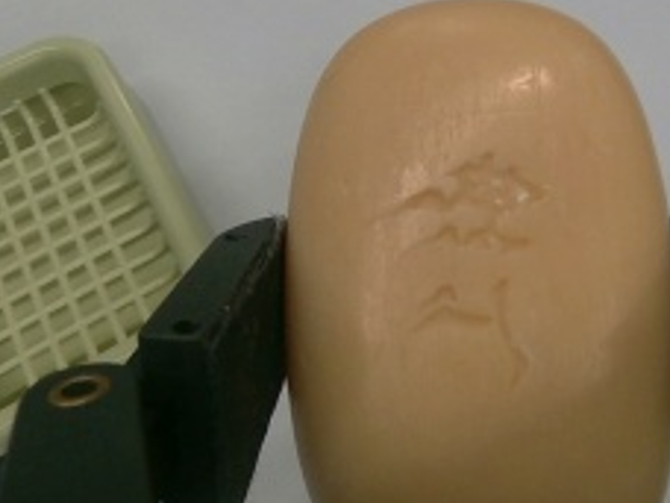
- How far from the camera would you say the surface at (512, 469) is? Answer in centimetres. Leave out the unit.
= 7.4
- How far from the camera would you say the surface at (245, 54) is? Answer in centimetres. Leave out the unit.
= 24.8
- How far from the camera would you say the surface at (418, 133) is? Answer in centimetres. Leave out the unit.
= 8.3
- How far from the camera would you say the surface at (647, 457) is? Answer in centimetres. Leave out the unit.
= 7.7
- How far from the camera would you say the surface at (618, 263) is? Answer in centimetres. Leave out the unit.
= 7.8
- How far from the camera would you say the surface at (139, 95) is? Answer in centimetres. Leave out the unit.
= 24.8
